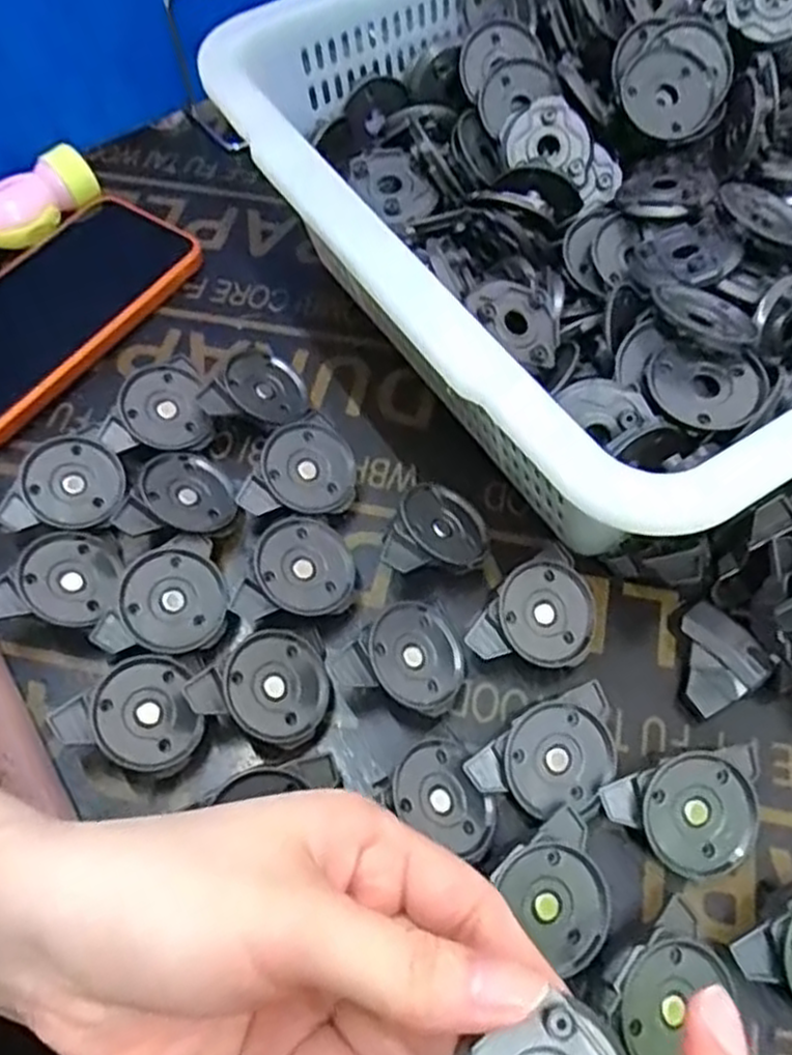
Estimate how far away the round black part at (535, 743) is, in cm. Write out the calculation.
Opposite edges: (478, 791), (601, 686)
Real size ≈ 5.9 cm
Size in the image = √((601 − 478)² + (791 − 686)²) = 162 px
Focal length ≈ 780 px
Depth = focal length × real size ÷ size in the image = 780 × 5.9 ÷ 162 = 28.4 cm
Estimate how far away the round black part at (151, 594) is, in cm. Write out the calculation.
Opposite edges: (91, 632), (224, 632)
Real size ≈ 5.6 cm
Size in the image = 224 − 91 = 133 px
Depth = focal length × real size ÷ size in the image = 780 × 5.6 ÷ 133 = 32.8 cm
